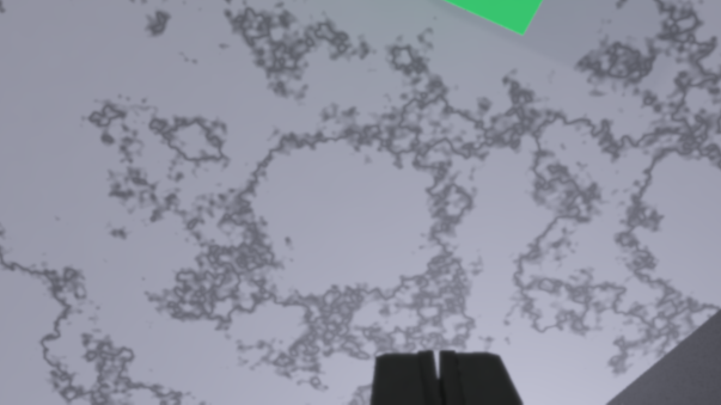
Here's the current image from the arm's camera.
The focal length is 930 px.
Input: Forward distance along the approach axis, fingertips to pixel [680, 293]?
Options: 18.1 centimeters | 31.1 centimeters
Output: 31.1 centimeters
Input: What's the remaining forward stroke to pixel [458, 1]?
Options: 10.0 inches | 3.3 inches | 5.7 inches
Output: 10.0 inches
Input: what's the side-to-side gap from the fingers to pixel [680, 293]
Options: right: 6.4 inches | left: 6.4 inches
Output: right: 6.4 inches
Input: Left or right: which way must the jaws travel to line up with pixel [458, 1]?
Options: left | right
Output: right
